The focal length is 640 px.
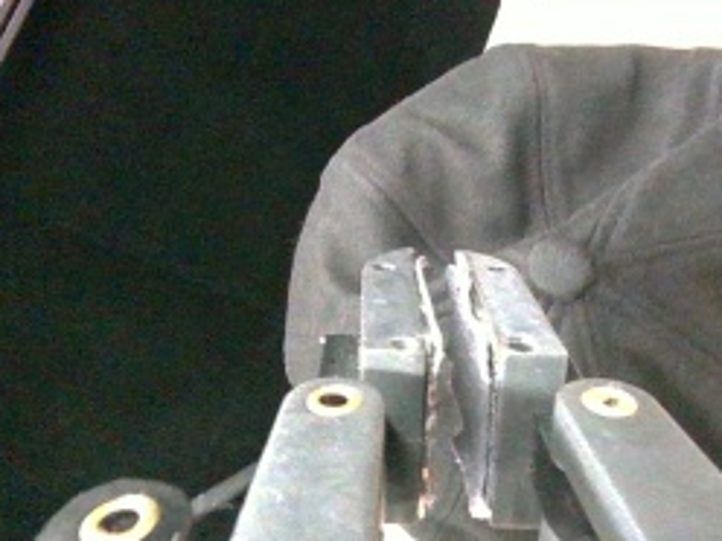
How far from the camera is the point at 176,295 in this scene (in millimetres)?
1286

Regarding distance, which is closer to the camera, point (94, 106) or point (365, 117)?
point (94, 106)

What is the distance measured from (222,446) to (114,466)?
0.749 feet

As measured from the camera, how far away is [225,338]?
1367mm

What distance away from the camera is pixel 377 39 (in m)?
1.333

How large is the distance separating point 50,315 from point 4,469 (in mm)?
328

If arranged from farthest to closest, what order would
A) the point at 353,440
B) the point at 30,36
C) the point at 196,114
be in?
the point at 196,114
the point at 30,36
the point at 353,440

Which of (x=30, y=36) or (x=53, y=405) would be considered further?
(x=53, y=405)

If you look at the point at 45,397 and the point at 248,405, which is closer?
the point at 45,397

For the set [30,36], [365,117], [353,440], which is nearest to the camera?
[353,440]

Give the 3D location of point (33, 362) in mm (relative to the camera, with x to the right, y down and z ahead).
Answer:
(-612, 171, 1198)

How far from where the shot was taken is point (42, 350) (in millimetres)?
1199

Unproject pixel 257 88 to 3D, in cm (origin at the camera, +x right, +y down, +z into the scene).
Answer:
(-20.1, -35.6, 123.8)

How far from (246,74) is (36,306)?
0.582m

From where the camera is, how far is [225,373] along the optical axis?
139.2 cm

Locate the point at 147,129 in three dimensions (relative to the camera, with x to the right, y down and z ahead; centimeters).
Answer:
(-39.0, -25.8, 116.1)

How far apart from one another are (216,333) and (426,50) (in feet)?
2.530

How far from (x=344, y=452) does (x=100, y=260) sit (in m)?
1.228

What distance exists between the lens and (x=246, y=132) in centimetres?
125.1

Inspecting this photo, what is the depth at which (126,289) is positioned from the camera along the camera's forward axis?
1234 mm

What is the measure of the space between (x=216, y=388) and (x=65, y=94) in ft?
2.185

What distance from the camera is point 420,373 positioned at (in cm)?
8.1

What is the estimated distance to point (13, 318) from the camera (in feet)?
3.790
